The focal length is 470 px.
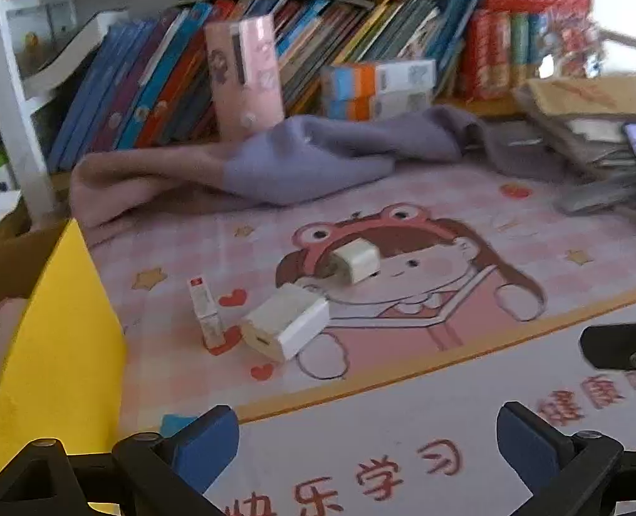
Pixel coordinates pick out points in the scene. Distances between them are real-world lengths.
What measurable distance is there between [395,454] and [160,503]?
8.03 inches

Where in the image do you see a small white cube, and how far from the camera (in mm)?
(357,258), 373 mm

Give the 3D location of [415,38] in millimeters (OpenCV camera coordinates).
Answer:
(131, -318, 608)

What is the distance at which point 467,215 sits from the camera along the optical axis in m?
0.459

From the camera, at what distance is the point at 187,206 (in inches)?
20.44

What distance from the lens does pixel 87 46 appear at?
0.495 m

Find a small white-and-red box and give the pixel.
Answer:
(203,310)

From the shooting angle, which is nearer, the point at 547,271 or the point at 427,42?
the point at 547,271

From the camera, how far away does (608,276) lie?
0.353 meters

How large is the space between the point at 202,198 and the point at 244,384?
26.9 centimetres

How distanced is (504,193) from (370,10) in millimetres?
314

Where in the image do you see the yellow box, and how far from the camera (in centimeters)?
(56, 361), 22.0 centimeters

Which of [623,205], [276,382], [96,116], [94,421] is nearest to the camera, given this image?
[94,421]

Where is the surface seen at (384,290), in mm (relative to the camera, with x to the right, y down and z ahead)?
(53, 26, 372)

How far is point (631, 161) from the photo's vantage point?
17.17 inches

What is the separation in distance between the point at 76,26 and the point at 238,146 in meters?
0.479

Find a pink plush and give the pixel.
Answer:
(3, 342)

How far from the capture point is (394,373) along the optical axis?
298mm

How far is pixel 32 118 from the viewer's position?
516 millimetres

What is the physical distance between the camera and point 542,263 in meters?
0.378

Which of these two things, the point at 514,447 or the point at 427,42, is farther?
the point at 427,42

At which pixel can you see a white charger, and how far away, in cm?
(285, 329), 30.8 cm
